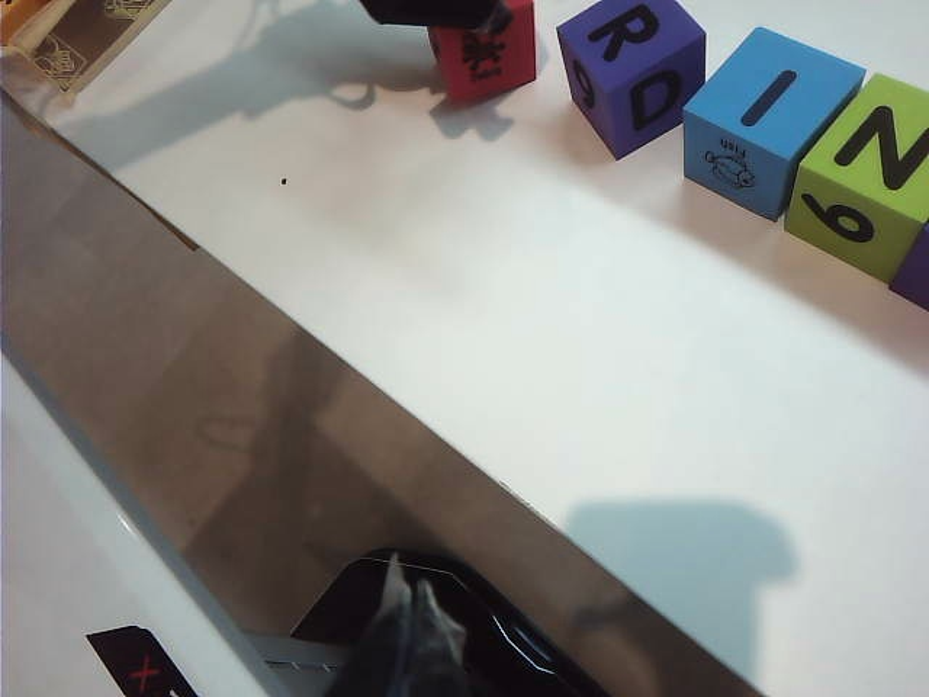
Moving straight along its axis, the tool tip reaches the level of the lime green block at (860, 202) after 183 millimeters.
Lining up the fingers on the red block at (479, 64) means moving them 6 millimeters to the right and 24 millimeters up.
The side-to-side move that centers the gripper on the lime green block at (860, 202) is 151 millimeters to the right.
